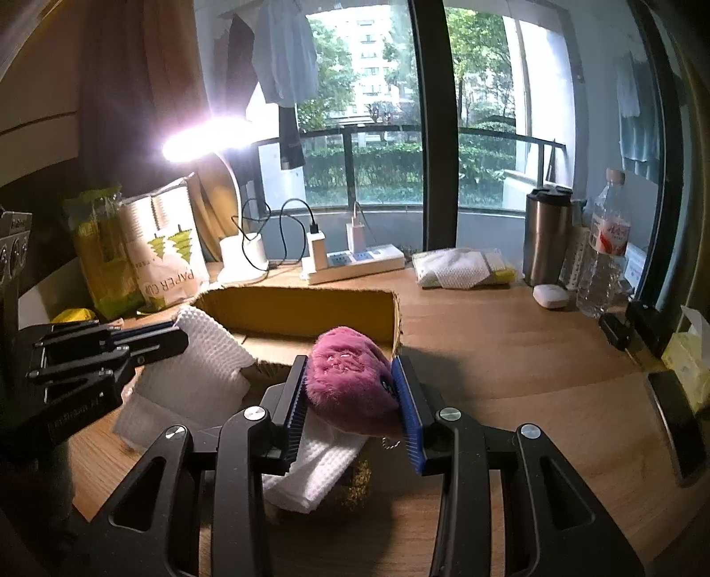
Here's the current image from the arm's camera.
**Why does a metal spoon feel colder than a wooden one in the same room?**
Metal conducts heat away from your hand faster than wood does.

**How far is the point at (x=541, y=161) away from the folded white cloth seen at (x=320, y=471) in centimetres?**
Straight-line distance, the point at (x=541, y=161) to the folded white cloth seen at (x=320, y=471): 234.0 cm.

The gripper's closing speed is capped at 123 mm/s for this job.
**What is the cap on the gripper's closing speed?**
123 mm/s

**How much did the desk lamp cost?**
I can't tell the lamp's price from this photo.

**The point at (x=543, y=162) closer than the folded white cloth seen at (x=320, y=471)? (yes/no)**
no

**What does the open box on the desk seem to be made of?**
Brown cardboard

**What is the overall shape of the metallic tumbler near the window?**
It is a tall, upright cylinder.

